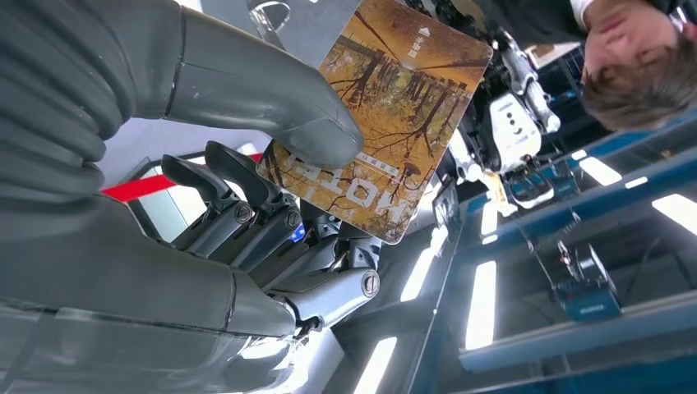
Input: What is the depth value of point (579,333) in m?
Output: 2.06
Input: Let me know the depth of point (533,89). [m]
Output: 2.04
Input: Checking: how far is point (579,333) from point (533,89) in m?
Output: 1.46
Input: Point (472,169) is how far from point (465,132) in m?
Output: 0.24
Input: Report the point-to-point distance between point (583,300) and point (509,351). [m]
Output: 0.61
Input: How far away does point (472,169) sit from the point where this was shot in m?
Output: 1.92
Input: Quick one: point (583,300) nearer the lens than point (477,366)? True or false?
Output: true
